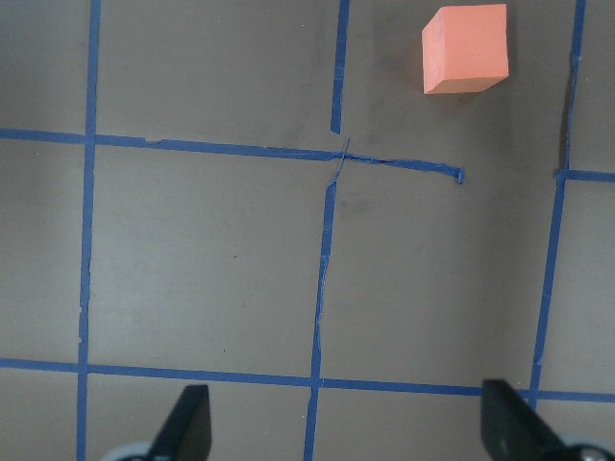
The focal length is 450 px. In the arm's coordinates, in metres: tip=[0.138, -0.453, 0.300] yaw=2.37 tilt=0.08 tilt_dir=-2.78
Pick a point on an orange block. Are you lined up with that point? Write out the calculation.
Orange block: at (464, 37)
Where the gripper would land: (314, 278)
Offset right in the image ≈ 0.134 m
Offset up in the image ≈ 0.217 m
Image right, in the arm's axes = (cos(yaw), sin(yaw)) = (cos(2.37), sin(2.37)) = (-0.717, 0.697)
Image up, in the arm's axes = (-sin(yaw), cos(yaw)) = (-0.697, -0.717)
Move = offset right × image right + offset up × image up = 0.134 × (-0.717, 0.697) + 0.217 × (-0.697, -0.717) = (-0.247, -0.062) m
Target = tip + move = (0.138, -0.453) + (-0.247, -0.062) = (-0.109, -0.515) m
Length of the move = √((-0.247)² + (-0.062)²) = 0.255 m
Lined up (within 0.02 m)? 0.255 ≥ 0.02, so no
